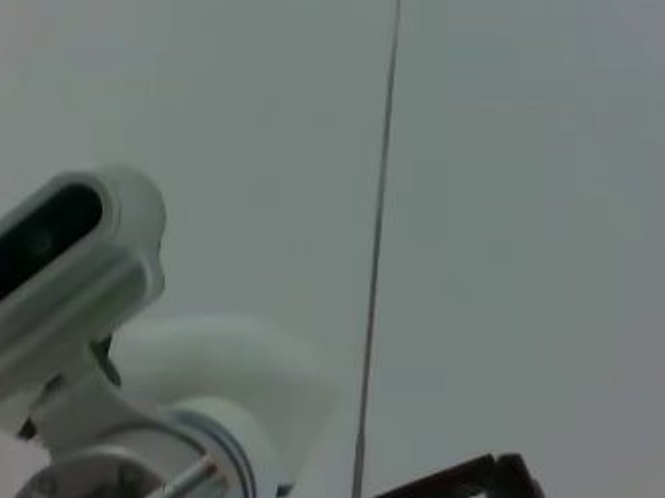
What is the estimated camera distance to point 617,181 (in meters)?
0.763

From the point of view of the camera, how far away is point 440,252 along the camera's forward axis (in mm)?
768

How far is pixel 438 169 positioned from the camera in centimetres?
75.5

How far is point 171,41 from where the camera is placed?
72.5 centimetres

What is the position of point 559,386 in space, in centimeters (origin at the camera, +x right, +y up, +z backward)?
(14.5, -8.8, -78.3)

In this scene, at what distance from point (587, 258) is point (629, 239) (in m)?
0.029

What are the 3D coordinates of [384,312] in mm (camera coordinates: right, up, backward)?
(33, -40, -773)

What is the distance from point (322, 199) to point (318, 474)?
0.175m

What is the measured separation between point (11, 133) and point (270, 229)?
167 mm

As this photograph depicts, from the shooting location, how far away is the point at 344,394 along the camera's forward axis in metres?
0.781

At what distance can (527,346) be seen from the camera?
779 millimetres

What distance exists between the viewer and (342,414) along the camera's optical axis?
0.781 m

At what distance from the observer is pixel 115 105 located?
731 millimetres

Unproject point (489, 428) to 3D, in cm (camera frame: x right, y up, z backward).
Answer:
(10.0, -11.5, -78.4)

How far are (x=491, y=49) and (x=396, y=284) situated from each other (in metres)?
0.158

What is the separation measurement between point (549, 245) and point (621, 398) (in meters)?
0.110

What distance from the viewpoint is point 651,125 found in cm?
75.6

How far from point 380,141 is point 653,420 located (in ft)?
0.831
